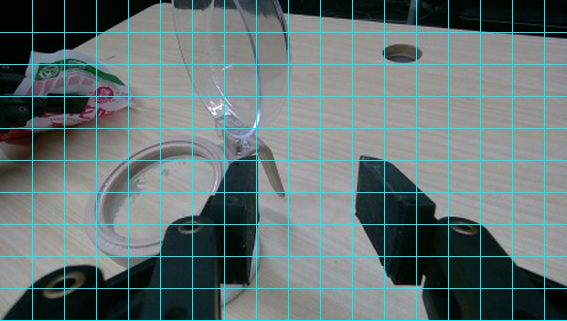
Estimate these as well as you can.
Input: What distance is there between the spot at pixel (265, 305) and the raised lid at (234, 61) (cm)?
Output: 16 cm.
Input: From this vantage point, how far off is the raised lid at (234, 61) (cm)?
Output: 15 cm.
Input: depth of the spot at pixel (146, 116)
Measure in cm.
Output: 36 cm.
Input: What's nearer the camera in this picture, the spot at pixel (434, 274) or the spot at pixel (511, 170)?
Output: The spot at pixel (434, 274).
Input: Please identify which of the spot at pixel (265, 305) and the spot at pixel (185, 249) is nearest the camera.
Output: The spot at pixel (185, 249).
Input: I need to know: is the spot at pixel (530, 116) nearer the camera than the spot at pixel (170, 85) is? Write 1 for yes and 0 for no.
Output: 1
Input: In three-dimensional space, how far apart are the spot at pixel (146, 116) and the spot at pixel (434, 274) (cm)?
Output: 36 cm.
